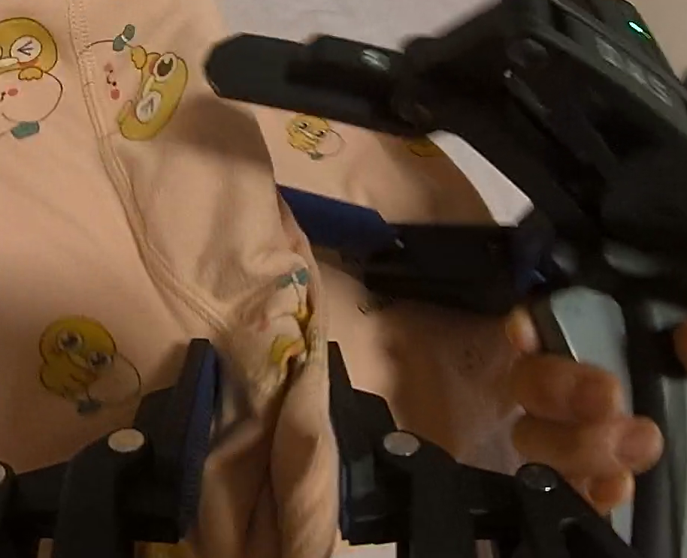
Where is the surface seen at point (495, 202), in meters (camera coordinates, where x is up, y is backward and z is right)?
(0.046, -0.279, 0.098)

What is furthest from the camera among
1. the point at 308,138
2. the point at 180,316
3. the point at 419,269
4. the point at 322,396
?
the point at 308,138

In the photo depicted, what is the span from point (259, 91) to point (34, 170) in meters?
0.078

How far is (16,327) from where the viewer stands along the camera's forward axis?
0.340ft

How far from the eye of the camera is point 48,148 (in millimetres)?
123

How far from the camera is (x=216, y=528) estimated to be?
0.094 metres

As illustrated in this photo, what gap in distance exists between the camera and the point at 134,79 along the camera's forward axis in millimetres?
140

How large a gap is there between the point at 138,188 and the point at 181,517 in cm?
10.1

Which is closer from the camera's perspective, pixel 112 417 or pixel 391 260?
pixel 112 417

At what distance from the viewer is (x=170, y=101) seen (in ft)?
0.458

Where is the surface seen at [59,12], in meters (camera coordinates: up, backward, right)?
(0.102, -0.129, -0.106)

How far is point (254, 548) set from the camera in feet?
0.313

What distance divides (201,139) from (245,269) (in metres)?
0.047

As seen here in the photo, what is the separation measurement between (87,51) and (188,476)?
0.492ft

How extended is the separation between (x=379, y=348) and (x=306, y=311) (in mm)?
49

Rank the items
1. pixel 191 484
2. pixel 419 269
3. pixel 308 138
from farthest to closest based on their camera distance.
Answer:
1. pixel 308 138
2. pixel 419 269
3. pixel 191 484

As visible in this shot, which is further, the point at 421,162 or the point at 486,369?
the point at 421,162

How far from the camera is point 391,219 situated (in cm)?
18.4

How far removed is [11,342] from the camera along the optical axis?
0.102 metres

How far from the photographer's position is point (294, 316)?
11.5 cm

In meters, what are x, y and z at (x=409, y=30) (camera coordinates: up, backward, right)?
(0.192, -0.322, 0.058)

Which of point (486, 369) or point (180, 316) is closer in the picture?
point (180, 316)

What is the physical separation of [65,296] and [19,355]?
0.022m
